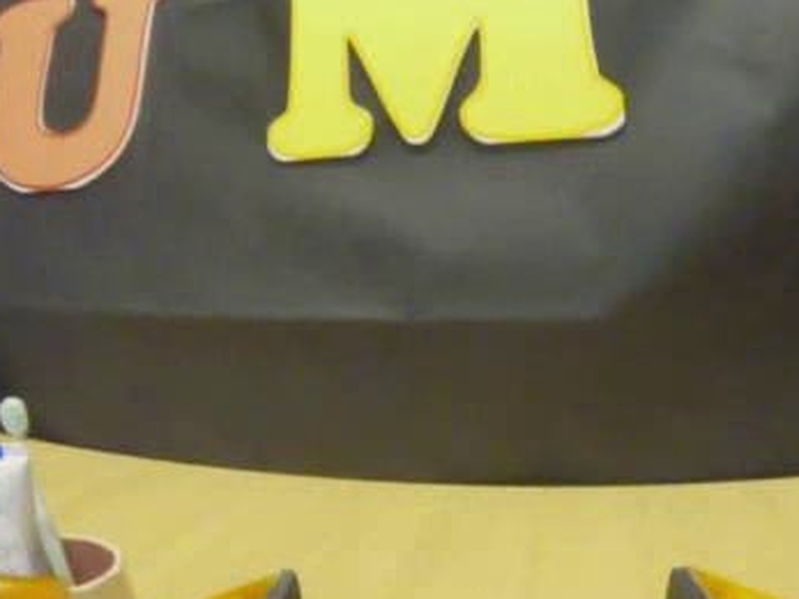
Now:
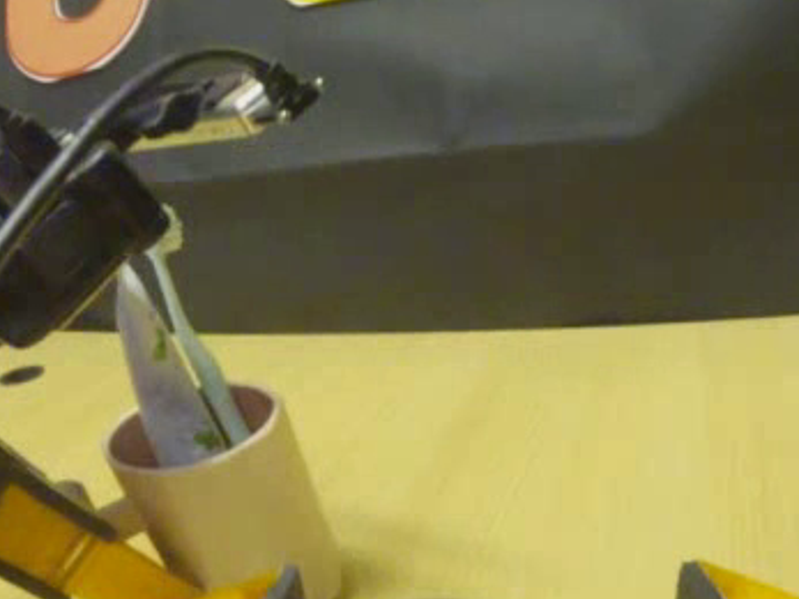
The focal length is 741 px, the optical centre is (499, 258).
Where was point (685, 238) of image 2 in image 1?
[622, 408]
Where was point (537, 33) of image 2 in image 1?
[504, 214]
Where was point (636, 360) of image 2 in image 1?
[572, 517]
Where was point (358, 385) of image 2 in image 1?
[312, 522]
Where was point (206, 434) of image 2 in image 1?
moved
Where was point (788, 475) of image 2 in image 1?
out of view
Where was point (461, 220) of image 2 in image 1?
[417, 379]
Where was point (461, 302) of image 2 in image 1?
[410, 454]
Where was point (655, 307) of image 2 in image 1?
[590, 468]
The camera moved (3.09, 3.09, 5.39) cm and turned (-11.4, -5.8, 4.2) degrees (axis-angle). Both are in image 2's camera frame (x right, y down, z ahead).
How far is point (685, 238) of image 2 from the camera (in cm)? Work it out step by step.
In image 1: (622, 408)
Lens distortion: too large to triangulate
Depth ~ 58.7 cm
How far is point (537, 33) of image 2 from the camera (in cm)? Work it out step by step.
In image 1: (504, 214)
Lens distortion: too large to triangulate
Depth ~ 57.7 cm
